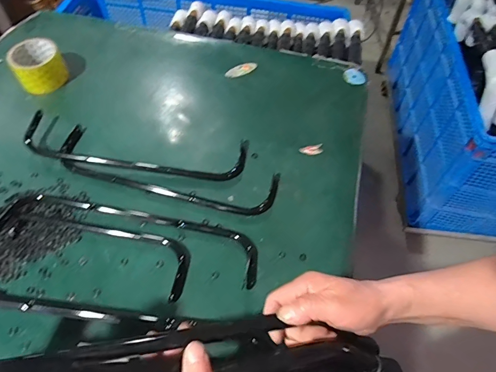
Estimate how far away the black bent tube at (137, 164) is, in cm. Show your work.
Edges: (26, 131), (244, 163)
Real span ≈ 36.7 cm
Apparent span = √((244 − 26)² + (163 − 131)²) = 220 px
Focal length ≈ 370 px
Distance from the camera = focal length × real span / apparent span = 370 × 36.7 / 220 = 61.7 cm
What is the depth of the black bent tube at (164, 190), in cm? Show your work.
Edges: (61, 146), (274, 199)
Real span ≈ 35.5 cm
Apparent span = √((274 − 61)² + (199 − 146)²) = 219 px
Distance from the camera = focal length × real span / apparent span = 370 × 35.5 / 219 = 60.0 cm
